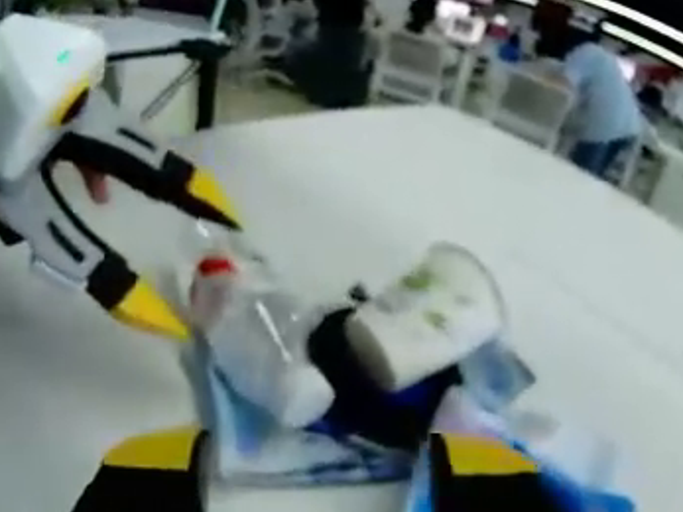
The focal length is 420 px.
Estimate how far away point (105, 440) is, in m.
0.20
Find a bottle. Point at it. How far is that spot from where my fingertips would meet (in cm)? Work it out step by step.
Where the fingertips would meet: pixel (348, 420), depth: about 12.8 cm
Bottle: pixel (256, 327), depth: about 22.3 cm
Ahead = object depth - fingertip depth = 22.3 - 12.8 = 9.5 cm
Right of the fingertips: about -4.2 cm
Down from the fingertips: about -1.3 cm
Total distance = sqrt(ahead^2 + right^2 + down^2) = sqrt(9.5^2 + (-4.2)^2 + (-1.3)^2) = 10.5 cm
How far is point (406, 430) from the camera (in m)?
0.22
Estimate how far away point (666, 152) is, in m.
2.10
